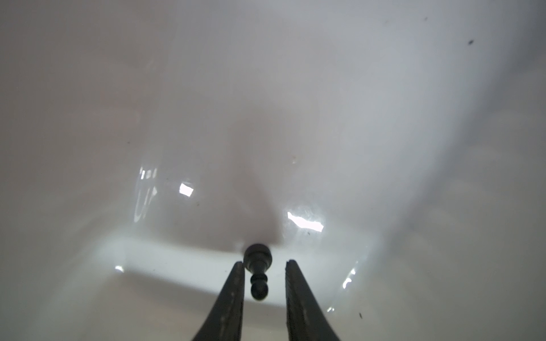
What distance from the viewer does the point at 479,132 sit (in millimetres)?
86

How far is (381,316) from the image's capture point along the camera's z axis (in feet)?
0.336

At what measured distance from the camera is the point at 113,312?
3.84 inches

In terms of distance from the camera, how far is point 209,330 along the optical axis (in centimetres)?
6.1

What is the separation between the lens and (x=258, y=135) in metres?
0.089

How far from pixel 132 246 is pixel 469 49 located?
0.181 meters

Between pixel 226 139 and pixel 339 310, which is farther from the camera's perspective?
pixel 339 310

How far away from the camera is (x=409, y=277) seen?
9.7cm

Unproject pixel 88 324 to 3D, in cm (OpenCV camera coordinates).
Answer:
(-8.4, 7.1, 9.0)

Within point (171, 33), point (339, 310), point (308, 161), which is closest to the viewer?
point (171, 33)

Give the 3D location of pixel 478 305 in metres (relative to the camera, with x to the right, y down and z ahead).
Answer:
(0.080, 0.050, 0.072)

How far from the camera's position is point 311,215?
10.3 centimetres

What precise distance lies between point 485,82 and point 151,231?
0.171 m

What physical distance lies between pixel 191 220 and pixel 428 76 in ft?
0.423

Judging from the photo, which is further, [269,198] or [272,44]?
[269,198]

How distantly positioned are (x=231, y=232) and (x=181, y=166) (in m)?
0.042

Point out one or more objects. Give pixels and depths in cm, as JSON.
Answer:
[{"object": "black pawn", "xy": [257, 266], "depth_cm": 9.9}]

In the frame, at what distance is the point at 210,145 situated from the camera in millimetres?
89
